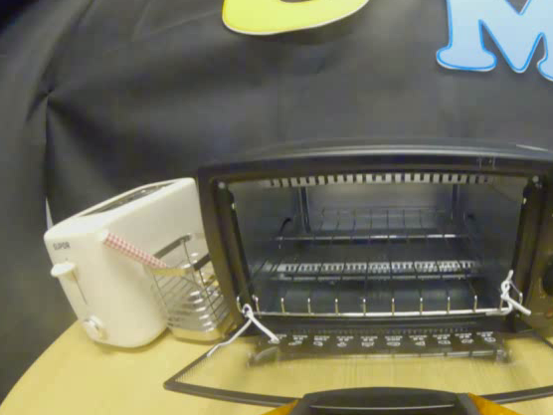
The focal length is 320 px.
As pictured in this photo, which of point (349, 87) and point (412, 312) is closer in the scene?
point (412, 312)

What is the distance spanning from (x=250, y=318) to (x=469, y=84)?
1.810 ft

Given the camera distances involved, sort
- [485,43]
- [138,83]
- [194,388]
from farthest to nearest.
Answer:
[138,83] > [485,43] > [194,388]

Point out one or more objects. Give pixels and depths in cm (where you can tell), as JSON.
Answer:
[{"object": "wire holder", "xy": [189, 287]}, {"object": "white toaster", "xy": [119, 272], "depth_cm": 31.2}, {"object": "black electric oven", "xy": [393, 237]}]

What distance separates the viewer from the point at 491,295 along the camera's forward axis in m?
0.248

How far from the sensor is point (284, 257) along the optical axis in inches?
15.93

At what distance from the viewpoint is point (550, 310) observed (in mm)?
194

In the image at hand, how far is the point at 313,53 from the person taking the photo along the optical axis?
0.524 m

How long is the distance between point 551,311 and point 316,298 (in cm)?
24.6

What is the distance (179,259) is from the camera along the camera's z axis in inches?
15.64

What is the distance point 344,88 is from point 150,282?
458mm

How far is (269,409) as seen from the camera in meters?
0.222

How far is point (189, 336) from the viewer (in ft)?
1.118

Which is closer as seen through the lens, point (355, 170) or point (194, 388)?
point (355, 170)

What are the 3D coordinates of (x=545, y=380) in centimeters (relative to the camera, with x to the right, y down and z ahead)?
(22.3, 16.5, 15.9)

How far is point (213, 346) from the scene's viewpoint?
1.046 ft

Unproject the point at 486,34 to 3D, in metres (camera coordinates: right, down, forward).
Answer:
(0.343, -0.405, 0.424)

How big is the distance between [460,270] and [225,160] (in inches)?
11.30
